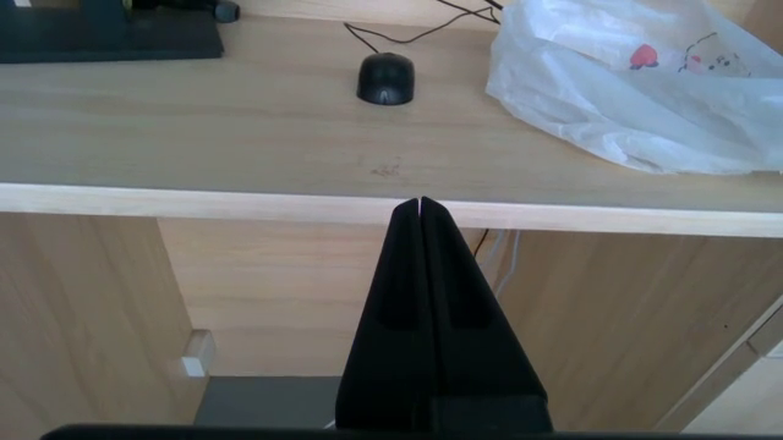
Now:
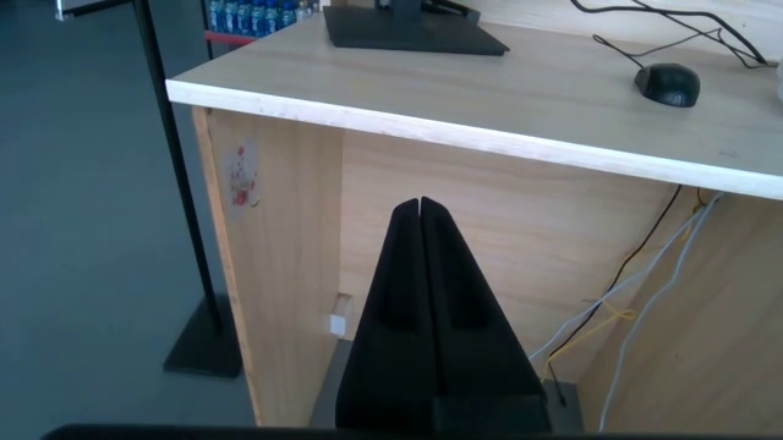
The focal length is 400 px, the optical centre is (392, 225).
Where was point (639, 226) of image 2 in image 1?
hidden
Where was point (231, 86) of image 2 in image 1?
out of view
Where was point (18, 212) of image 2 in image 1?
out of view
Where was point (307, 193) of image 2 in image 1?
[60, 242]
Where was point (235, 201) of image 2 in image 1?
out of view
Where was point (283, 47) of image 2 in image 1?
out of view
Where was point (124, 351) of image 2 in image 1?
out of view
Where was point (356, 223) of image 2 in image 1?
[186, 251]
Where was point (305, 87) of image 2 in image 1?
out of view
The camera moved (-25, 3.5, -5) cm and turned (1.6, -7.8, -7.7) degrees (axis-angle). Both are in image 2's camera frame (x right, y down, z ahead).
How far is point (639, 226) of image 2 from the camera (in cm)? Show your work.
In image 1: hidden, so can't triangulate
Depth by eye: about 88.4 cm
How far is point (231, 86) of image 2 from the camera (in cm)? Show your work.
In image 1: out of view, so can't triangulate
Depth by eye: about 32.7 cm
